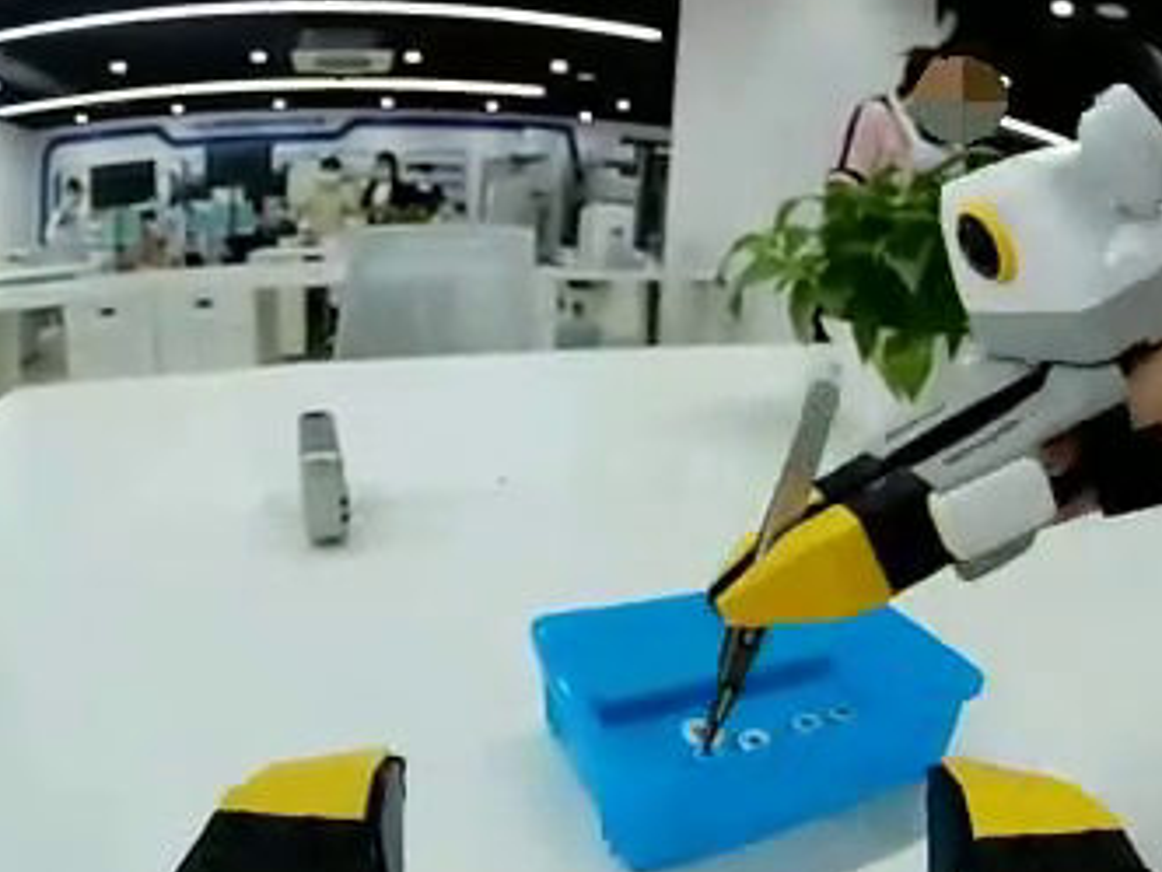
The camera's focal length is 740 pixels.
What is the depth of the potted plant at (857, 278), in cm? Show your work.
True span ≈ 23.0 cm
Edges: (837, 183), (882, 388)
Span in the image = √((882 − 837)² + (388 − 183)²) = 210 px
Distance from the camera = focal length × true span / span in the image = 740 × 23.0 / 210 = 81.0 cm
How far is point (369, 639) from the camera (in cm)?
37.3
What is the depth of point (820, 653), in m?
0.376
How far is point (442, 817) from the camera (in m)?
0.254
